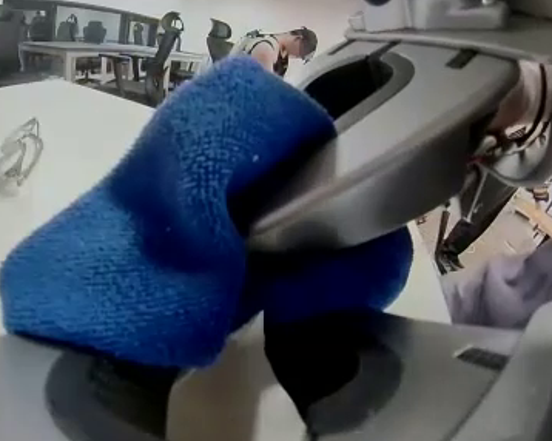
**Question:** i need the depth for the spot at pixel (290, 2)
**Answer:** roughly 333.0 cm

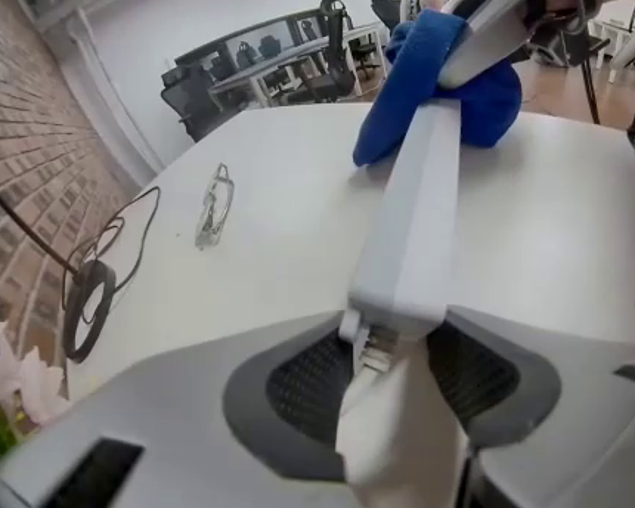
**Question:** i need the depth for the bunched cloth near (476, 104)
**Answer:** roughly 11.1 cm

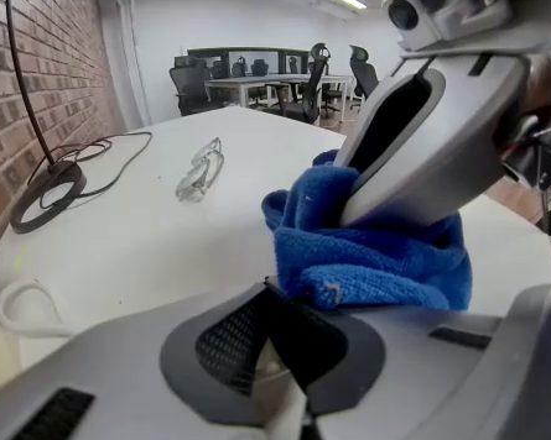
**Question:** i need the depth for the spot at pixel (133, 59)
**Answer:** roughly 176.7 cm

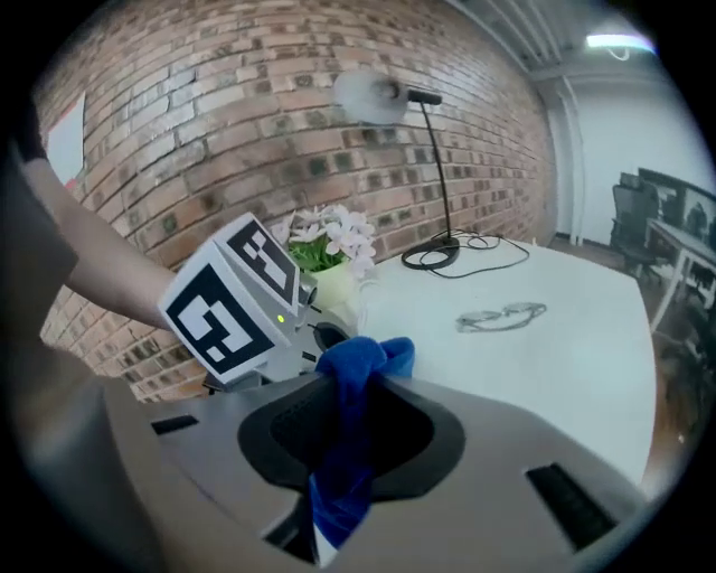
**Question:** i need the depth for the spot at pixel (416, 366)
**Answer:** roughly 18.2 cm

